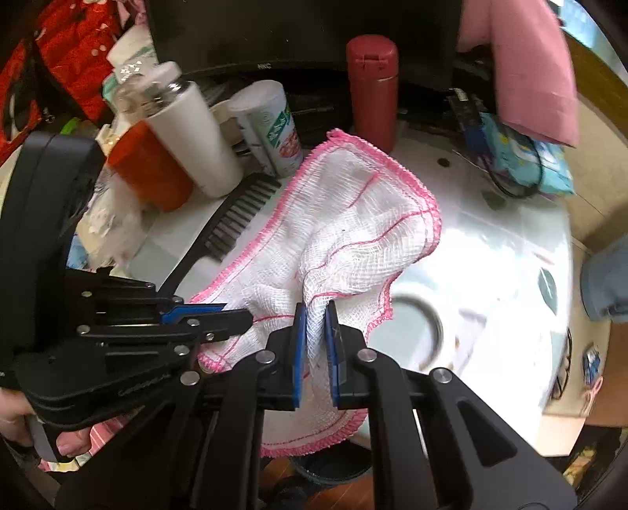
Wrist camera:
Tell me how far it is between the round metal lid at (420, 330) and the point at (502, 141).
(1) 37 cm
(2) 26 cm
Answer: 2
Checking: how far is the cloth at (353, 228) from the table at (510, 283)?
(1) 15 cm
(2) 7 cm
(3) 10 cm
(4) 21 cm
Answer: 4
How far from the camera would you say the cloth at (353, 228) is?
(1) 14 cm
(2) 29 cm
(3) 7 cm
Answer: 1
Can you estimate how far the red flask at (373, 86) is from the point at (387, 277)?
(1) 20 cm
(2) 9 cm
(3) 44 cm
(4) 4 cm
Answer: 1
